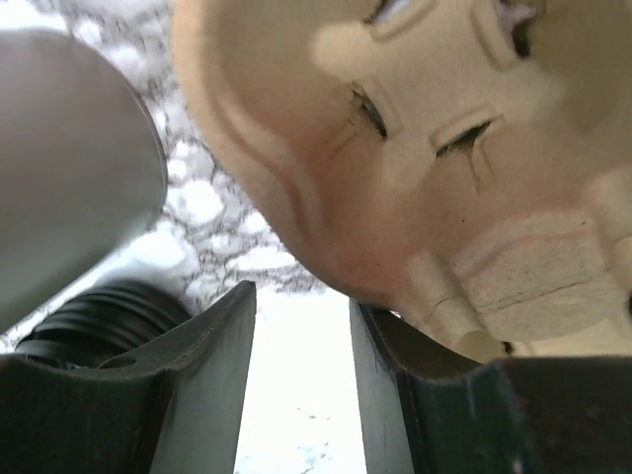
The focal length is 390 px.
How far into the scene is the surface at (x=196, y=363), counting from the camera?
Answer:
~7.5 cm
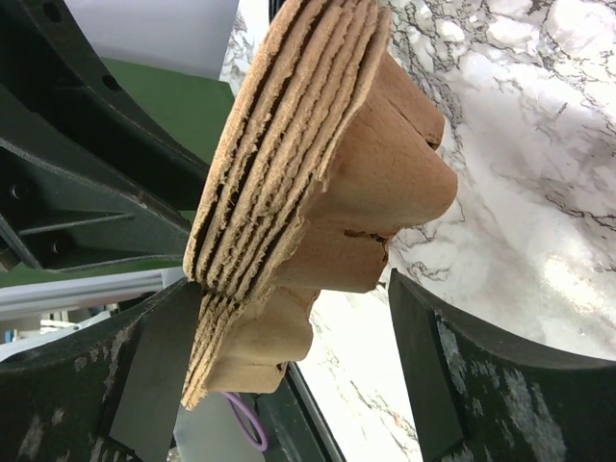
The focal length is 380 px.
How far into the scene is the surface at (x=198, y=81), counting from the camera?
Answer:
~47.4 cm
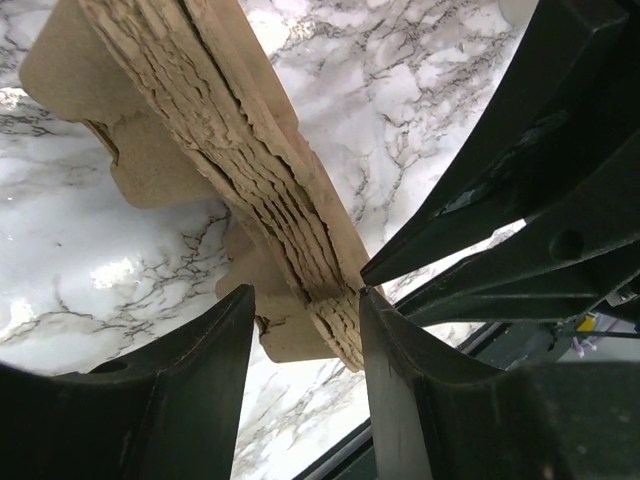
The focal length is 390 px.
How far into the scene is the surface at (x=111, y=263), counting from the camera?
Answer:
~19.8 cm
